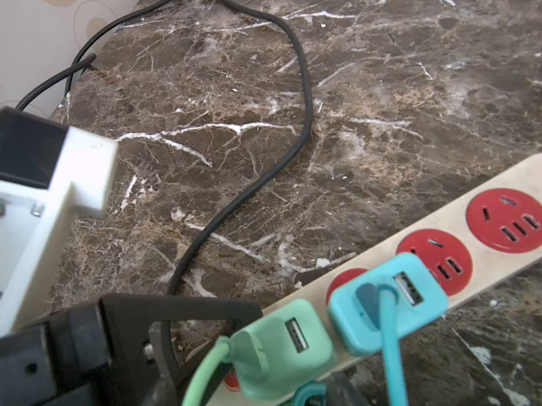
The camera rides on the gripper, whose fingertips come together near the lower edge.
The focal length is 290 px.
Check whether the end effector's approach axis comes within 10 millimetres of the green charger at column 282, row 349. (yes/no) No.
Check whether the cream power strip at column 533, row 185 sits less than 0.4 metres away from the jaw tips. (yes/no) Yes.
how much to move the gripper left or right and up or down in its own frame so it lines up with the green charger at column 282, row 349 1.4 centimetres to the right, 2.1 centimetres down.
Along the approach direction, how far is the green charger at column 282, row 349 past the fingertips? 3.5 centimetres.
